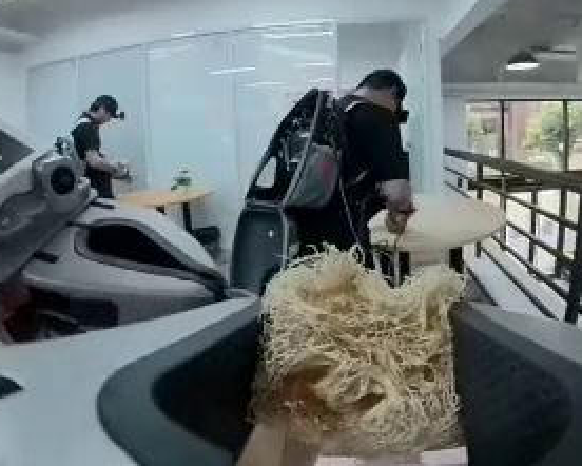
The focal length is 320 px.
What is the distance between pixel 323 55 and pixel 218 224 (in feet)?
7.436

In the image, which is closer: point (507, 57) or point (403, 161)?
point (403, 161)

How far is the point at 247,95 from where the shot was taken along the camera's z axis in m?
3.305

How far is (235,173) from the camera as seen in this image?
363.8cm

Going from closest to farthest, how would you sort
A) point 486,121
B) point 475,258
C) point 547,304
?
point 547,304 < point 475,258 < point 486,121

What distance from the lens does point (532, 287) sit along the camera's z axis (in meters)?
1.672

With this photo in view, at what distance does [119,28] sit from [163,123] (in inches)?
54.14

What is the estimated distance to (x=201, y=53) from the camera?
324.9cm

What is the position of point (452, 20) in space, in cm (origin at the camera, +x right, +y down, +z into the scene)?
(138.0, -185.2, 214.0)

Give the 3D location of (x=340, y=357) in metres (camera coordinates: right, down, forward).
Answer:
(0.011, 0.031, 0.078)

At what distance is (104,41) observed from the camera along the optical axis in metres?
3.443

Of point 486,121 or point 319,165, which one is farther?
point 486,121

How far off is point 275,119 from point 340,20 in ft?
4.176

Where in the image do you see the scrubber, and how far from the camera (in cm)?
(353, 340), 7.9 cm

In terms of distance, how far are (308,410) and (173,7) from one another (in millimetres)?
4211

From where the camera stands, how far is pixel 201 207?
3.856m

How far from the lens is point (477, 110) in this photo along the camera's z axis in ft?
17.672

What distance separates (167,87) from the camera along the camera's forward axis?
3471mm
